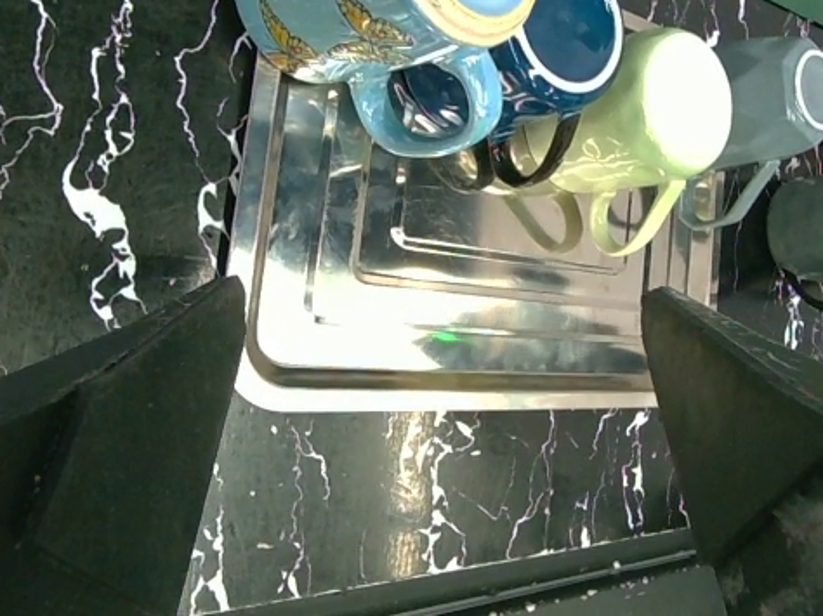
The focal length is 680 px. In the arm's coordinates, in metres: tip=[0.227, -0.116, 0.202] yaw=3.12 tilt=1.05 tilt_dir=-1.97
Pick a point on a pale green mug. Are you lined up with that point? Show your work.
Pale green mug: at (655, 132)
Going straight down, the gripper lands at: (219, 273)
Error right in the picture ≈ 0.188 m
Error up in the picture ≈ 0.073 m
Picture right, in the arm's axes = (cos(yaw), sin(yaw)) = (cos(3.12), sin(3.12)) = (-1.000, 0.022)
Picture up, in the arm's axes = (-sin(yaw), cos(yaw)) = (-0.022, -1.000)
Move = error right · picture right + error up · picture up = 0.188 · (-1.000, 0.022) + 0.073 · (-0.022, -1.000) = (-0.190, -0.069) m
Target = tip + move = (0.227, -0.116) + (-0.190, -0.069) = (0.037, -0.185) m
Distance to move = √((-0.190)² + (-0.069)²) = 0.202 m
Lined up (within 0.02 m)? 0.202 ≥ 0.02, so no
